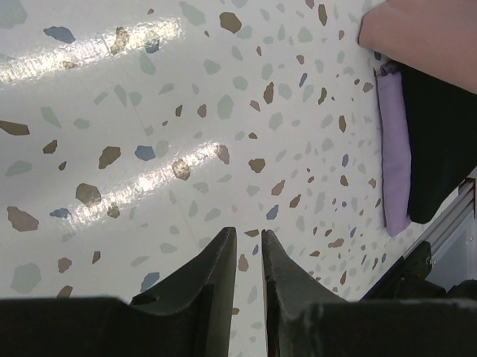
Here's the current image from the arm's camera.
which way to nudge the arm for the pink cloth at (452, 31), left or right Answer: right
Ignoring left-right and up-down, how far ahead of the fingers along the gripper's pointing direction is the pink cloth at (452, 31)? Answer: roughly 244mm
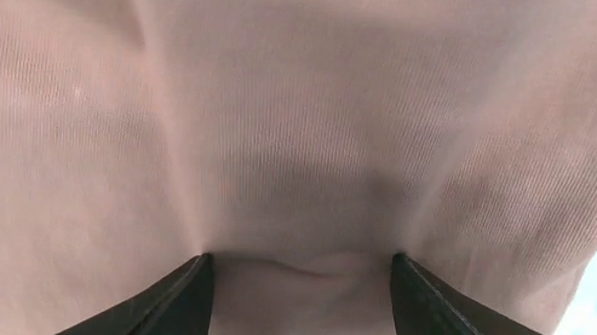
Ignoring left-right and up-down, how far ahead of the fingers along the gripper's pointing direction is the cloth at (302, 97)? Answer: roughly 20mm
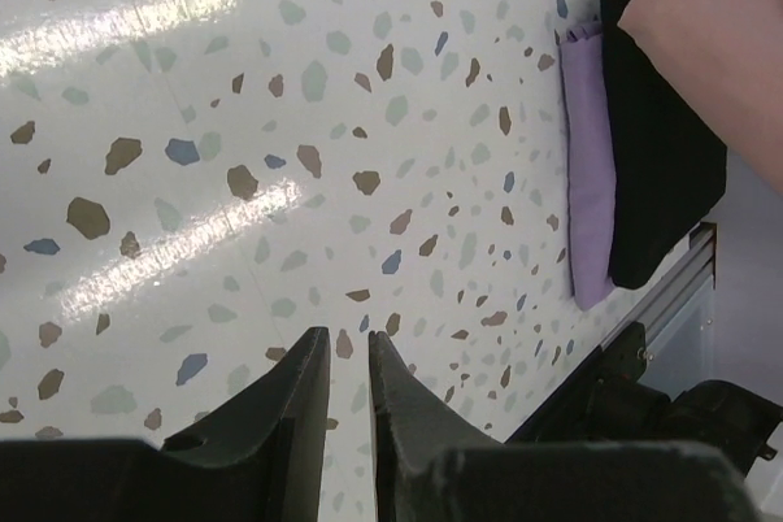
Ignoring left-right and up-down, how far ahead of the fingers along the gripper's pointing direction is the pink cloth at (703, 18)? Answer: roughly 260mm
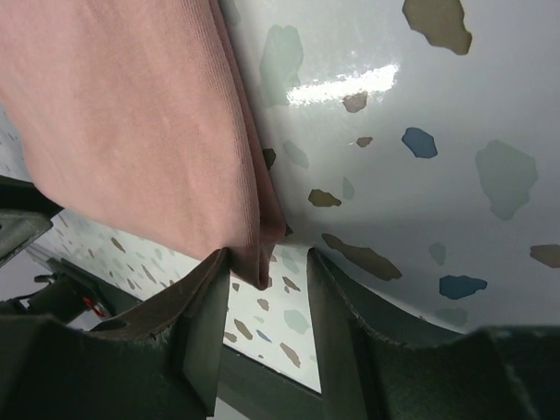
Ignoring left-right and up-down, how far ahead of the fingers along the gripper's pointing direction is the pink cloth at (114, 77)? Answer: roughly 46mm
